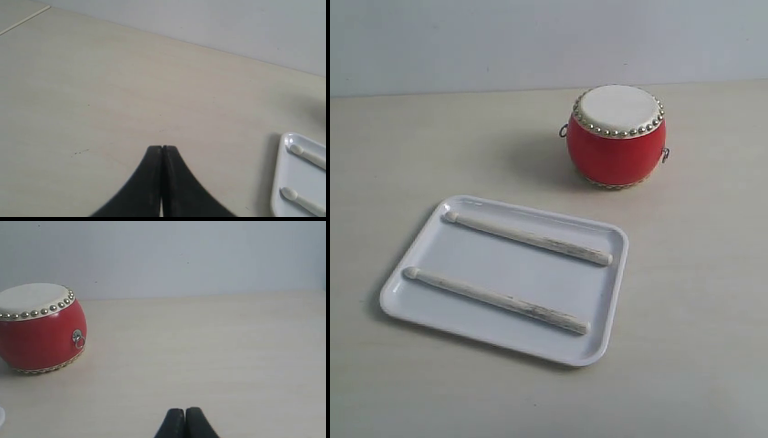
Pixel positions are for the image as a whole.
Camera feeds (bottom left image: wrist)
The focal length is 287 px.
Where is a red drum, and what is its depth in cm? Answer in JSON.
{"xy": [38, 329], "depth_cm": 38.6}
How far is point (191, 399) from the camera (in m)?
0.39
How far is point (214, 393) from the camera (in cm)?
39.7
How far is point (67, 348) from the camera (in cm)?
43.1
